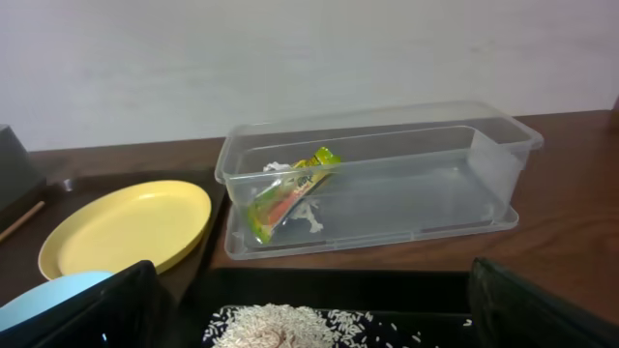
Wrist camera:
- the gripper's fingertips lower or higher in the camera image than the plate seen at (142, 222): Lower
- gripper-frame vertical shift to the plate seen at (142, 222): Down 6 in
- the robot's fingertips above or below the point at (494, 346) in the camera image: Above
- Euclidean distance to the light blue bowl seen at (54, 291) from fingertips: 11 in
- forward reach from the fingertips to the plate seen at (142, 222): 10 in
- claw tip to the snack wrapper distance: 9 in
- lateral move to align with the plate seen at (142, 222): Left 8 in
